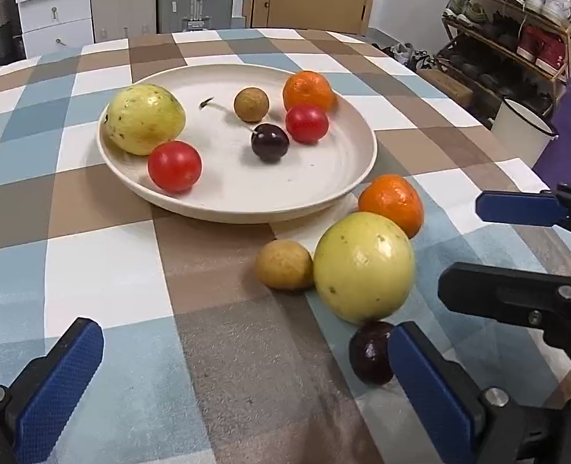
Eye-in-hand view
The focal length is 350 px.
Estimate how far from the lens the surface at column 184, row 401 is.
about 129 mm
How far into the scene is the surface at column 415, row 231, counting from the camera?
about 198 mm
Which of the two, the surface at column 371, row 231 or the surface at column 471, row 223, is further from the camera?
the surface at column 471, row 223
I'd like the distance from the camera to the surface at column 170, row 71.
about 272 mm
